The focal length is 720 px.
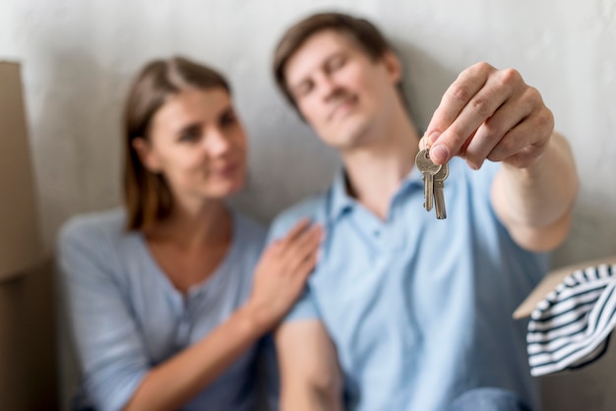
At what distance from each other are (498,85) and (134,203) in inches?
26.6

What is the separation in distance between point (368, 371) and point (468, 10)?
49cm

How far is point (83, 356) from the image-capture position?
3.29ft

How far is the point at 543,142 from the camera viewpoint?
1.95 feet

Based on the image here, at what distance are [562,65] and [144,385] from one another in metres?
0.67

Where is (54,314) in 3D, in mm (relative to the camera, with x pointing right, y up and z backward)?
(-419, -180, -1199)

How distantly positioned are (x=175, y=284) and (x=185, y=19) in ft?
1.37

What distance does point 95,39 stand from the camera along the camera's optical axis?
117cm

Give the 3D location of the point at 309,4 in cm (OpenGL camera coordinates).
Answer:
(0, 30, -109)

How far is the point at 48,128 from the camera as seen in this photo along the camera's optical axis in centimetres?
120

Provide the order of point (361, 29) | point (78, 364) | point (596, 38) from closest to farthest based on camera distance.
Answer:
point (596, 38) < point (361, 29) < point (78, 364)

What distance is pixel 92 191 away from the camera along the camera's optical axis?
121cm

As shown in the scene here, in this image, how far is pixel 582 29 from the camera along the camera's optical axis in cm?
84

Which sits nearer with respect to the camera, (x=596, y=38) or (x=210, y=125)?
(x=596, y=38)

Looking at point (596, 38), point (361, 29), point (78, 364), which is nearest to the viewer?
point (596, 38)

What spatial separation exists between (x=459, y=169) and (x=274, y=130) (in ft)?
1.15

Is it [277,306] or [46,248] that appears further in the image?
[46,248]

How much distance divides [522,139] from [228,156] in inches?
20.8

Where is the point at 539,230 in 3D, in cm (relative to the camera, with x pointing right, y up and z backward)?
(25, -3, -80)

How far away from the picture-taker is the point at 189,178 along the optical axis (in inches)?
40.0

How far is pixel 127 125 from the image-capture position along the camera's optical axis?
1.06 meters

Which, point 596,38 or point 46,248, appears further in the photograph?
point 46,248

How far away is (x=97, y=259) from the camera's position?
105 centimetres
